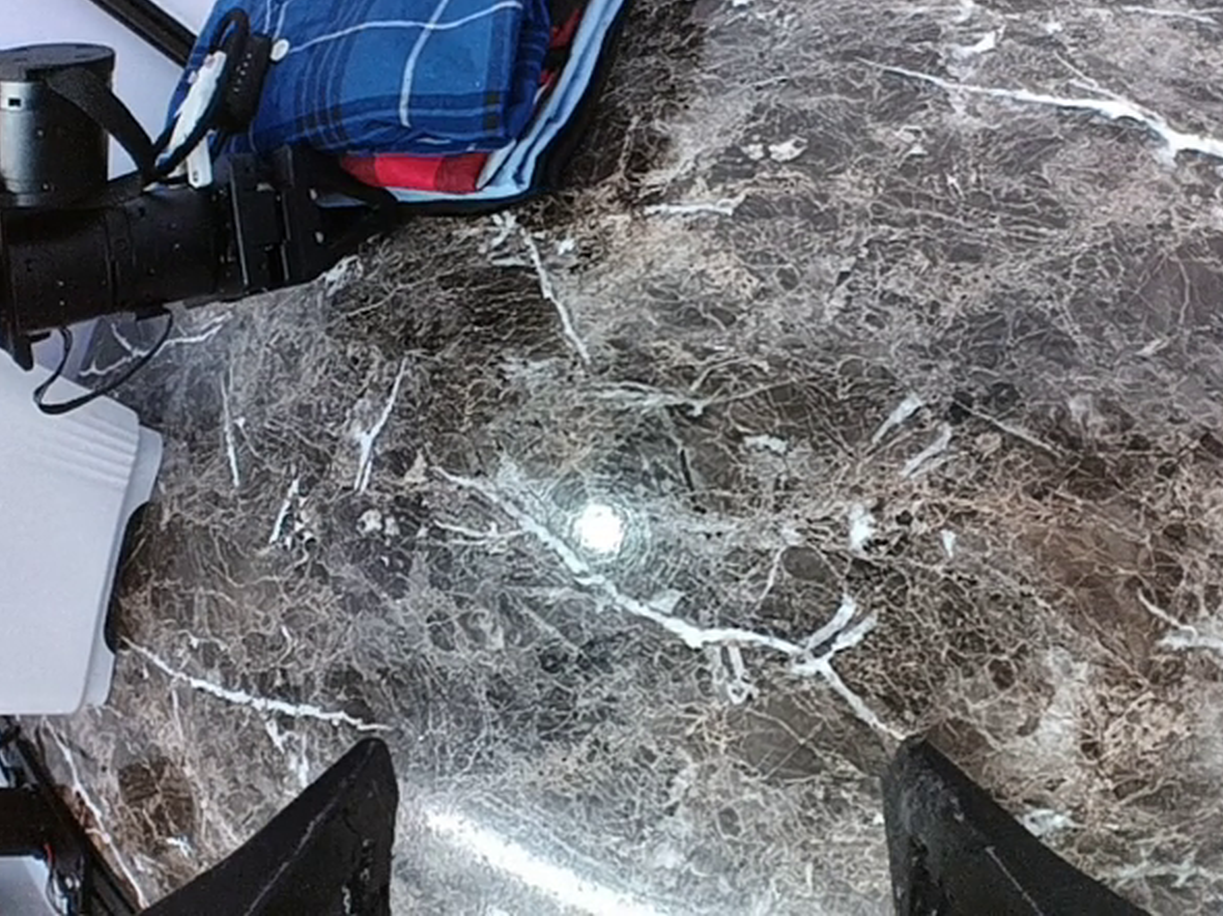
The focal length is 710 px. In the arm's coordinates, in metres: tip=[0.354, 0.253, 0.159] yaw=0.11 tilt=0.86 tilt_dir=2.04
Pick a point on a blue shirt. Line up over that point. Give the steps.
Blue shirt: at (411, 25)
Spot straight below the gripper: (810, 709)
Error right in the image ≈ -0.135 m
Error up in the image ≈ 0.283 m
Image right, in the arm's axes = (cos(yaw), sin(yaw)) = (cos(0.11), sin(0.11)) = (0.994, 0.110)
Image up, in the arm's axes = (-sin(yaw), cos(yaw)) = (-0.110, 0.994)
Move = error right × image right + error up × image up = -0.135 × (0.994, 0.110) + 0.283 × (-0.110, 0.994) = (-0.165, 0.266) m
Goal = tip + move = (0.354, 0.253) + (-0.165, 0.266) = (0.189, 0.519) m
Length of the move = √((-0.165)² + 0.266²) = 0.313 m
Lined up already (within 0.02 m)? 0.313 ≥ 0.02, so no
